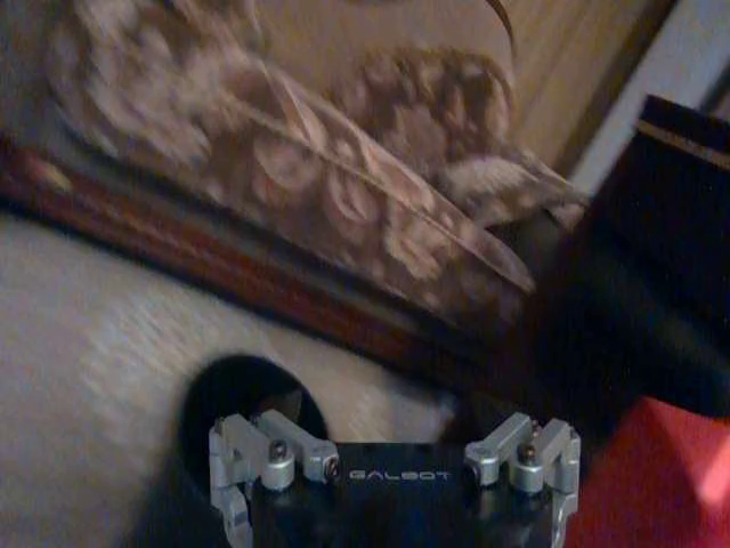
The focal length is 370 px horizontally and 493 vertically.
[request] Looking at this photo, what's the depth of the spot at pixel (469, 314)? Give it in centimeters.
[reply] Roughly 109.1cm from the viewpoint.
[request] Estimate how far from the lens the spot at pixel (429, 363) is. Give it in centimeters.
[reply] Estimated at 124.0cm.
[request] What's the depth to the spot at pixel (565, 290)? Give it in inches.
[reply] 27.7in from the camera.
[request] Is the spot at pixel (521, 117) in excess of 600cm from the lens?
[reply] No.
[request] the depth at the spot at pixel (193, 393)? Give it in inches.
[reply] Somewhere near 18.5in.
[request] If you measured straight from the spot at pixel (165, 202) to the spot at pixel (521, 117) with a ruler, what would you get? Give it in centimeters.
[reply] 273.2cm or so.
